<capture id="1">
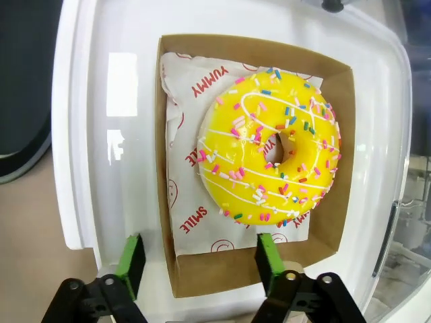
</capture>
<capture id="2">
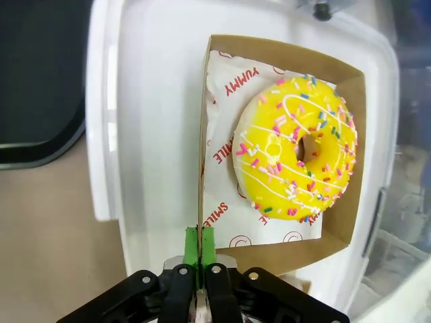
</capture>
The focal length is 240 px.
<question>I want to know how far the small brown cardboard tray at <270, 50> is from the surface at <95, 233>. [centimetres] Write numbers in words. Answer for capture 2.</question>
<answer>eighteen centimetres</answer>
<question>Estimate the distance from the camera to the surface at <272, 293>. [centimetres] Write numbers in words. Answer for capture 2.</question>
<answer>eight centimetres</answer>
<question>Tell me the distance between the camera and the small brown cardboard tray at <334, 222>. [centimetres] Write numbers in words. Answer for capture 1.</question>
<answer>sixteen centimetres</answer>
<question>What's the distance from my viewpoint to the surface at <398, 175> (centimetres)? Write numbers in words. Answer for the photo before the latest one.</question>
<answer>twenty-one centimetres</answer>
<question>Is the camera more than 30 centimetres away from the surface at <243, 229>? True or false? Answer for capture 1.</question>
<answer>false</answer>
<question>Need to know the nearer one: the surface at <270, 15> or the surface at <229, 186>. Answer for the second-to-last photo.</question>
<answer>the surface at <229, 186></answer>
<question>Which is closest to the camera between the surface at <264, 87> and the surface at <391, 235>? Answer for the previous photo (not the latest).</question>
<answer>the surface at <264, 87></answer>
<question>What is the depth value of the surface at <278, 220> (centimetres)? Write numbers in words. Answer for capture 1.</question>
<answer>fourteen centimetres</answer>
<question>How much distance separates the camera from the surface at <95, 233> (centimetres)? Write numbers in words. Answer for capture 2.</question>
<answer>seventeen centimetres</answer>
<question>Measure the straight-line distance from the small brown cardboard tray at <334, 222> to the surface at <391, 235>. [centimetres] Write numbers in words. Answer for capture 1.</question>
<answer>thirteen centimetres</answer>
